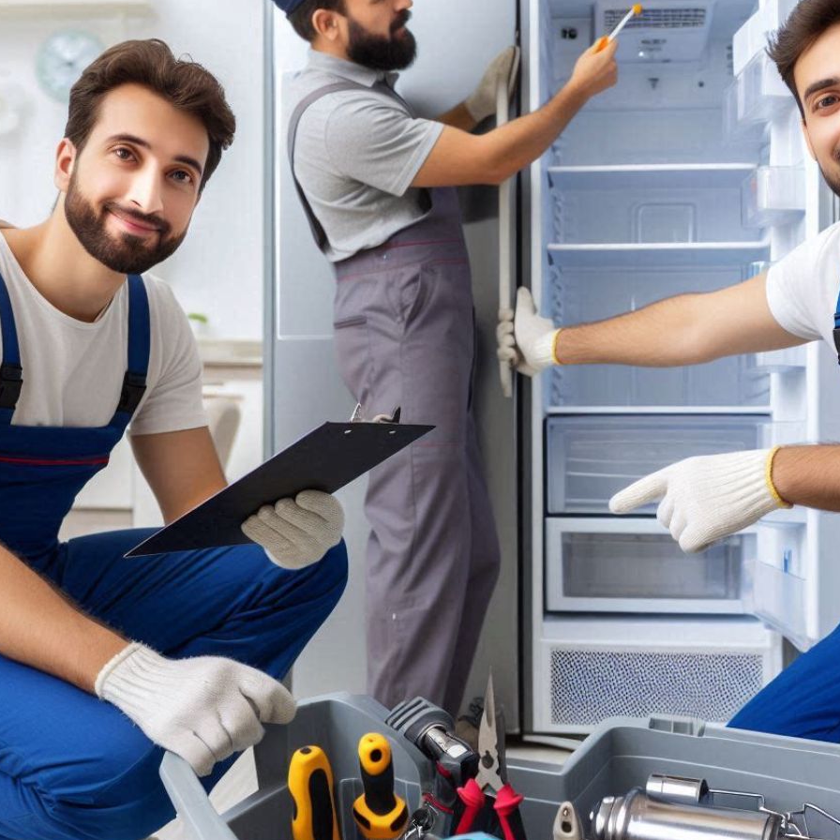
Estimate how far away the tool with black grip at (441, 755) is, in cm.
105.8
